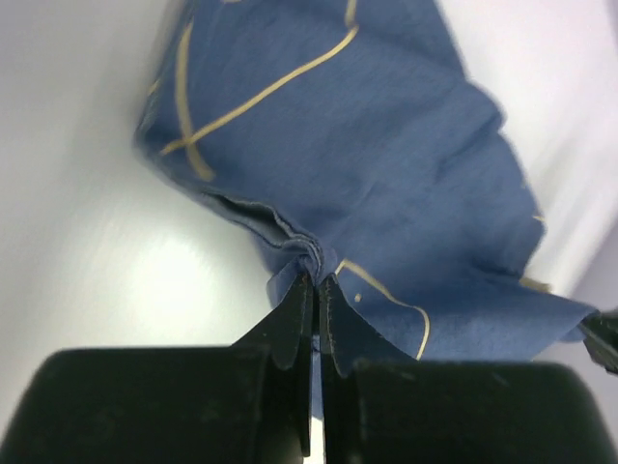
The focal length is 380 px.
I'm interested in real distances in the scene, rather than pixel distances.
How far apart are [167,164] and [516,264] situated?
465 millimetres

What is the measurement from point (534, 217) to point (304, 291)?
0.488 meters

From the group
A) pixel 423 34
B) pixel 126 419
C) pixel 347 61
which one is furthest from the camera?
pixel 423 34

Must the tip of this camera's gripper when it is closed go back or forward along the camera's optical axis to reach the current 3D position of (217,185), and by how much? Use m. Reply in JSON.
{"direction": "forward", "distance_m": 0.104}

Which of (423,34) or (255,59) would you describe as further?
(423,34)

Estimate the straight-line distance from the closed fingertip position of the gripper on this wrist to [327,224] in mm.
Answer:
174

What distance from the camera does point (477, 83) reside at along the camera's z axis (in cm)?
38.2

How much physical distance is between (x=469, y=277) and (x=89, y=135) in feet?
1.333

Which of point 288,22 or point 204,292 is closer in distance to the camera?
point 288,22

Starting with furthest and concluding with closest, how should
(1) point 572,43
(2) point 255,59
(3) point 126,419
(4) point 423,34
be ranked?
1. (1) point 572,43
2. (4) point 423,34
3. (2) point 255,59
4. (3) point 126,419

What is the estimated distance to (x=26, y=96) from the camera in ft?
0.616

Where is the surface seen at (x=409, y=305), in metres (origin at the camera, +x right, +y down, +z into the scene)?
(0.096, 0.073, 0.376)

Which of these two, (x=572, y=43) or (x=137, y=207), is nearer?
(x=137, y=207)

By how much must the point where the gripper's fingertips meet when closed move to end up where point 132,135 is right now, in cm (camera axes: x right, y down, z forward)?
(-10.7, -7.6, 7.1)

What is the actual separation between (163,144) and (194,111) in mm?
28

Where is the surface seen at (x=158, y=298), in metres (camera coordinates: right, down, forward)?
(-0.110, 0.046, 0.267)

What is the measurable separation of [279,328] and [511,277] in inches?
18.73

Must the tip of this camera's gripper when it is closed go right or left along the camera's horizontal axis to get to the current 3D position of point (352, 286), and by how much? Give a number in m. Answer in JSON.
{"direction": "right", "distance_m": 0.036}

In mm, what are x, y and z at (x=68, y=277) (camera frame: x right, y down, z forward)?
(-150, 28, 228)

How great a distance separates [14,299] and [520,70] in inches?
19.76

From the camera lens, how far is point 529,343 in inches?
14.69

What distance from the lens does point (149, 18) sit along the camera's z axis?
0.204 m

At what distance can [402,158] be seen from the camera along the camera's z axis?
34.2cm

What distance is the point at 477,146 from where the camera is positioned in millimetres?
397

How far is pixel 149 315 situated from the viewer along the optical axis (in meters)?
0.267

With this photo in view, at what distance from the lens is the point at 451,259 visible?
43.7cm

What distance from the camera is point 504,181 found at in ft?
1.434
